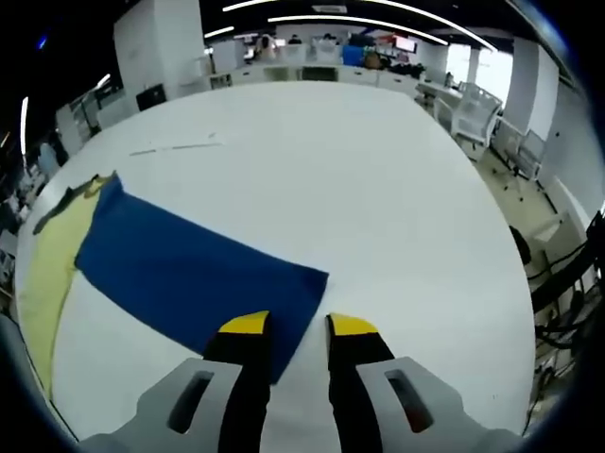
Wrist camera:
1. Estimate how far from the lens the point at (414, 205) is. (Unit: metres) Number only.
0.182
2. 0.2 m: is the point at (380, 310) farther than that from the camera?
no
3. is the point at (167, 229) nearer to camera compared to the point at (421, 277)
no
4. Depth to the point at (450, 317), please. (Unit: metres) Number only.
0.107
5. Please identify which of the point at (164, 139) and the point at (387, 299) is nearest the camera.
point at (387, 299)
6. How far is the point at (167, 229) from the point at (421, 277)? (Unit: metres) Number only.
0.232
